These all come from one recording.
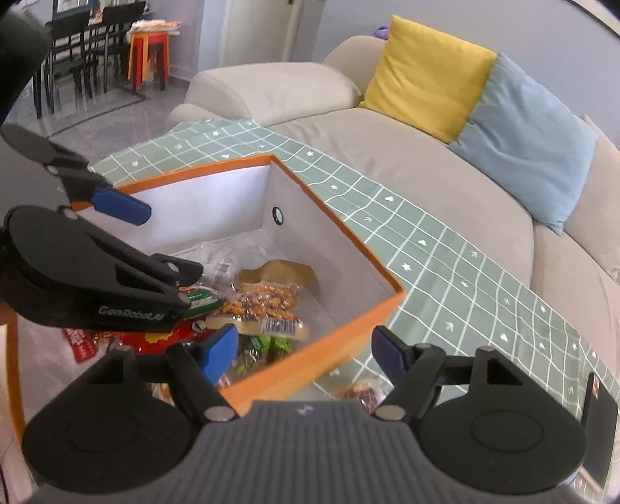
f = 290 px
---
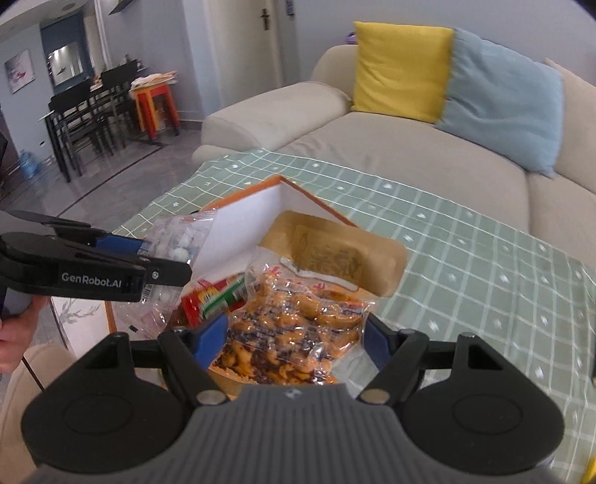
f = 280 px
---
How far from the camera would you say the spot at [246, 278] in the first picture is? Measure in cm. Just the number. 32.0
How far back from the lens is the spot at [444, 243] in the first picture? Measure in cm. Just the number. 47.0
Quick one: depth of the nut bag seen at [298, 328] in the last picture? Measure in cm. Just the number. 12.1
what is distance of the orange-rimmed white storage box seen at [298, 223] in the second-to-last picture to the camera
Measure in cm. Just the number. 31.5
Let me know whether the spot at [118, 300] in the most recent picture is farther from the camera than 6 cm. Yes
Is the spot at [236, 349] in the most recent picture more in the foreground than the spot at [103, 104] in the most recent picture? Yes
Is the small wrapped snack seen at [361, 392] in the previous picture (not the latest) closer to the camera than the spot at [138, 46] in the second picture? Yes
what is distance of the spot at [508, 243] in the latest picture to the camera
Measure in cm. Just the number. 42.7
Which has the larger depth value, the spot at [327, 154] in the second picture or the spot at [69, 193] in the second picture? spot at [69, 193] in the second picture
